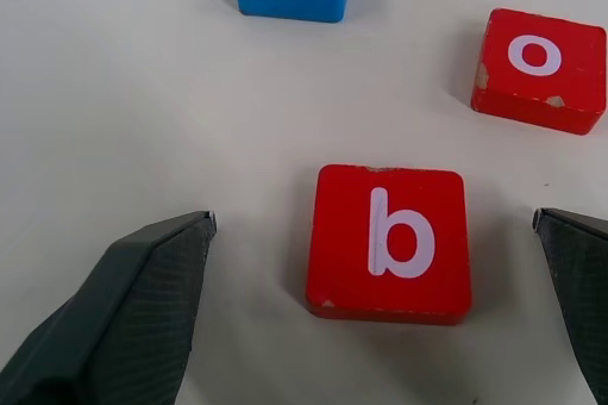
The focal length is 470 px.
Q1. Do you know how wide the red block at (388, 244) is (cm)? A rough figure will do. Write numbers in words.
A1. Three centimetres

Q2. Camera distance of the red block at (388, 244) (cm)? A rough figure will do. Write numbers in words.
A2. Nine centimetres

